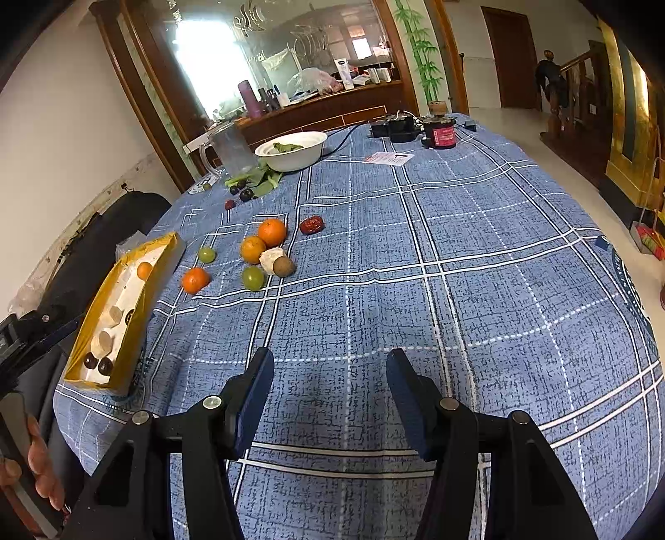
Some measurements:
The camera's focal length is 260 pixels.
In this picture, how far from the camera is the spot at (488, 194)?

Depth: 25.5 cm.

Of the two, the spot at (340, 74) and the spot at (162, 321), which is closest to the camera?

The spot at (162, 321), by the look of it.

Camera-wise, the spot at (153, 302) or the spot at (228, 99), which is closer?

The spot at (153, 302) is in front.

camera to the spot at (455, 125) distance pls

Its depth is about 43.3 cm.

